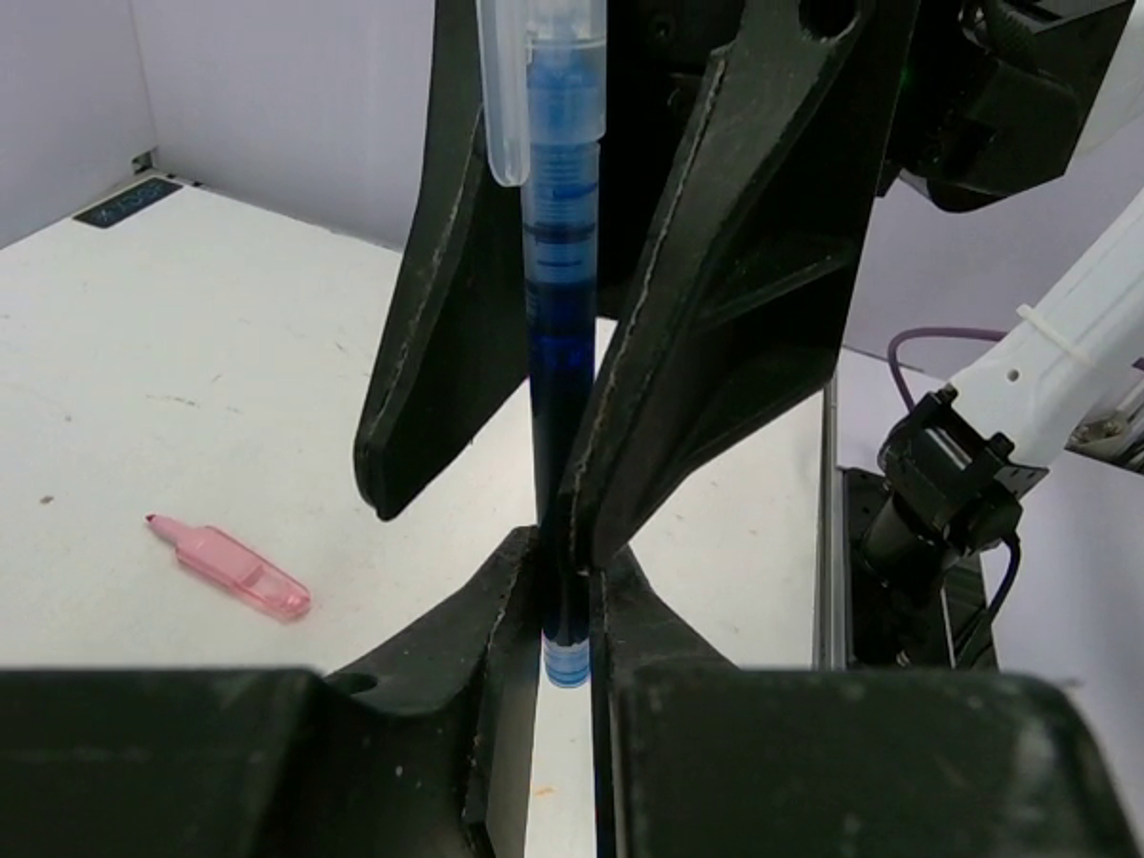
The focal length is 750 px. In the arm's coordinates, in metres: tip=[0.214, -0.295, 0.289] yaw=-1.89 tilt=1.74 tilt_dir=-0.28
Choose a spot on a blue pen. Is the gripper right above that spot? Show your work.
Blue pen: at (540, 46)
Going straight down, the gripper lands at: (568, 548)
Error right in the image ~ -0.018 m
Error up in the image ~ -0.005 m, after correcting for the viewing angle (in raw pixels, the point is above the landing spot)
Image right, in the arm's axes = (cos(yaw), sin(yaw)) = (cos(-1.89), sin(-1.89)) = (-0.314, -0.949)
Image up, in the arm's axes = (-sin(yaw), cos(yaw)) = (0.949, -0.314)
Move = error right * image right + error up * image up = -0.018 * (-0.314, -0.949) + (-0.005) * (0.949, -0.314) = (0.001, 0.019) m
Target = tip + move = (0.214, -0.295) + (0.001, 0.019) = (0.215, -0.276) m
Distance to move = sqrt(0.001**2 + 0.019**2) = 0.019 m
Lined up (within 0.02 m)? 0.019 < 0.02, so yes
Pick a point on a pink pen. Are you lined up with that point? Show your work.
Pink pen: at (210, 551)
Going straight down, the gripper lands at: (568, 548)
Error right in the image ~ -0.176 m
Error up in the image ~ 0.192 m
Image right, in the arm's axes = (cos(yaw), sin(yaw)) = (cos(-1.89), sin(-1.89)) = (-0.314, -0.949)
Image up, in the arm's axes = (-sin(yaw), cos(yaw)) = (0.949, -0.314)
Move = error right * image right + error up * image up = -0.176 * (-0.314, -0.949) + 0.192 * (0.949, -0.314) = (0.237, 0.107) m
Target = tip + move = (0.214, -0.295) + (0.237, 0.107) = (0.451, -0.188) m
Distance to move = sqrt(0.237**2 + 0.107**2) = 0.260 m
Lined up (within 0.02 m)? 0.260 >= 0.02, so no
